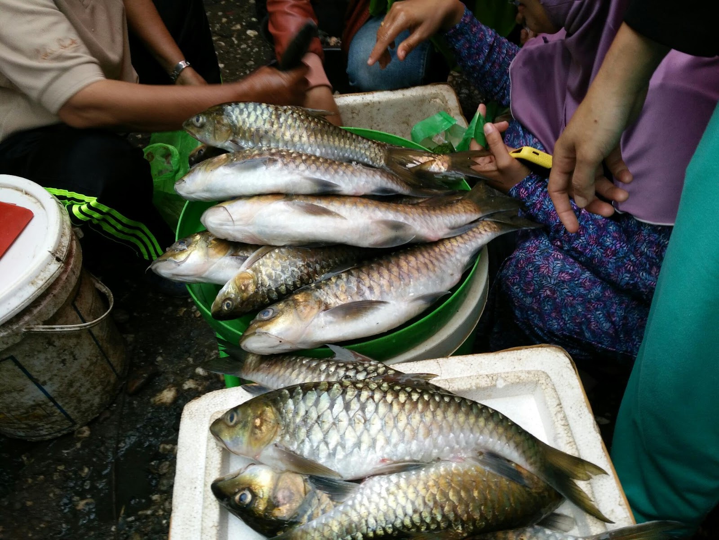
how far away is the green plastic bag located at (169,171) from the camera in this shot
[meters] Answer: 1.423 meters
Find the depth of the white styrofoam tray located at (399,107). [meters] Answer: 1.483 meters
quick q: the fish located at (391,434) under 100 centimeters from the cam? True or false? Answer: true
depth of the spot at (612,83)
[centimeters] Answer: 84.8 centimeters
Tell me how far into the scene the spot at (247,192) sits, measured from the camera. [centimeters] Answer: 98.2 centimeters
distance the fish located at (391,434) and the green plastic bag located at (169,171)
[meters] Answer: 0.825 meters
